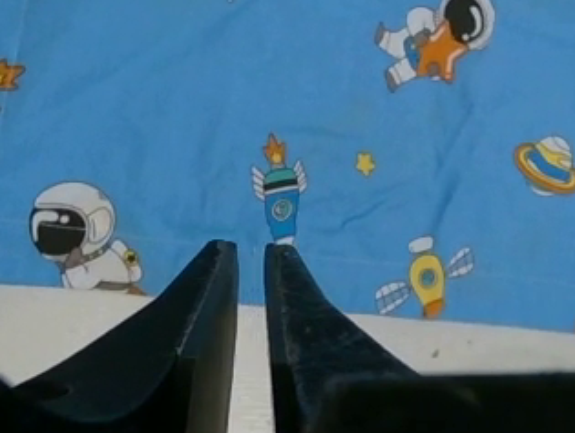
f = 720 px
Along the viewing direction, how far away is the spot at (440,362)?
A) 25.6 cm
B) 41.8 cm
B
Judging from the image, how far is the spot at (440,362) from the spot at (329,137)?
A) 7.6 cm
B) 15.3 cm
B
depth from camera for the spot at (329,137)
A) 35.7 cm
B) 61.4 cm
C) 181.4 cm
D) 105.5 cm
A
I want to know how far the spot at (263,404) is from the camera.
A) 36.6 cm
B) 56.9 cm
A
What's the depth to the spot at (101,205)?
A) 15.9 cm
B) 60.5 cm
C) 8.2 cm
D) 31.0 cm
D
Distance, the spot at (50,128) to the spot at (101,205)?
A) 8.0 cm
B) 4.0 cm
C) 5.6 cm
B
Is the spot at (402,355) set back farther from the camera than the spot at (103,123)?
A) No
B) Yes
B
